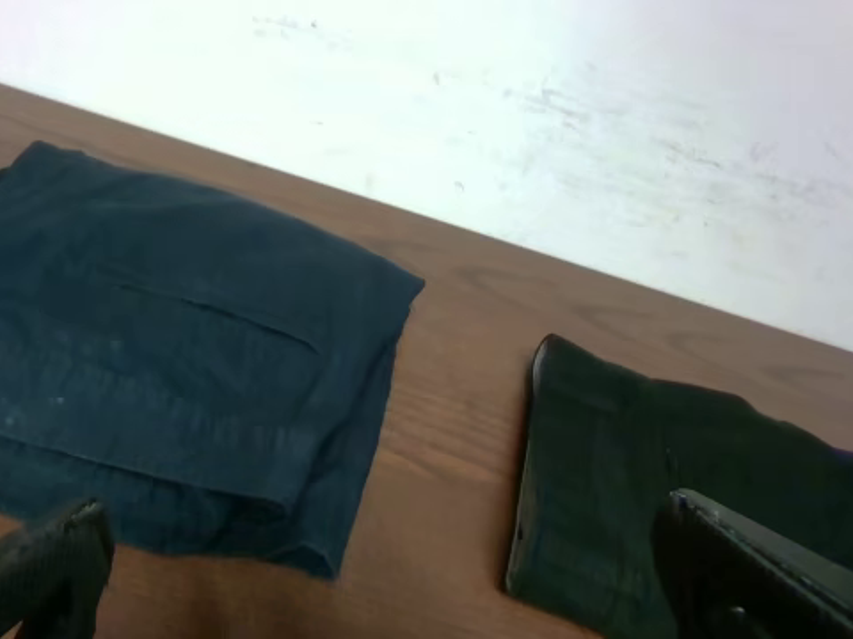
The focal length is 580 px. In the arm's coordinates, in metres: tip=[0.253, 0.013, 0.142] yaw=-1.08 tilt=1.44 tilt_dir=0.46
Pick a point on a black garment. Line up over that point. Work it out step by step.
Black garment: pixel (109, 338)
Going straight down, the gripper lands: below the image
Gap right in the image ≈ -0.102 m
Gap up in the image ≈ 0.159 m
Image right, in the arm's axes = (cos(yaw), sin(yaw)) = (cos(-1.08), sin(-1.08)) = (0.471, -0.882)
Image up, in the arm's axes = (-sin(yaw), cos(yaw)) = (0.882, 0.471)
Move = gap right · image right + gap up · image up = -0.102 · (0.471, -0.882) + 0.159 · (0.882, 0.471) = (0.092, 0.165) m
Goal = tip + move = (0.253, 0.013) + (0.092, 0.165) = (0.345, 0.178) m
Distance to move = √(0.092² + 0.165²) = 0.189 m
Already lined up (within 0.02 m)? 0.189 ≥ 0.02, so no
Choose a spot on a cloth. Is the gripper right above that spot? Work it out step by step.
Cloth: pixel (635, 435)
Going straight down, the gripper lands: below the image
Gap right in the image ≈ 0.202 m
Gap up in the image ≈ 0.199 m
Image right, in the arm's axes = (cos(yaw), sin(yaw)) = (cos(-1.08), sin(-1.08)) = (0.471, -0.882)
Image up, in the arm's axes = (-sin(yaw), cos(yaw)) = (0.882, 0.471)
Move = gap right · image right + gap up · image up = 0.202 · (0.471, -0.882) + 0.199 · (0.882, 0.471) = (0.271, -0.084) m
Goal = tip + move = (0.253, 0.013) + (0.271, -0.084) = (0.524, -0.071) m
Distance to move = √(0.271² + (-0.084)²) = 0.284 m
Lined up (within 0.02 m)? 0.284 ≥ 0.02, so no
